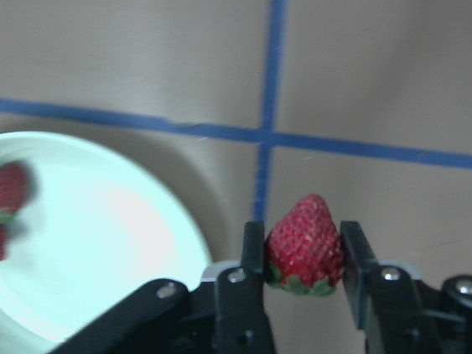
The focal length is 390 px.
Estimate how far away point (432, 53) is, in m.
0.215
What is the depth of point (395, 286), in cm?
10.6
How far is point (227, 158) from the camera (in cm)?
24.5
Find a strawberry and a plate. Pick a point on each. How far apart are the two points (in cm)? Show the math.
Strawberry: at (303, 245), depth ≈ 13.9 cm
Plate: at (99, 230), depth ≈ 25.8 cm
Difference in the image plane ≈ 12.7 cm
Depth difference = 25.8 − 13.9 = 11.9 cm
Straight-line distance = √(difference in the image plane² + depth difference²) = √(12.7² + 11.9²) = 17.4 cm
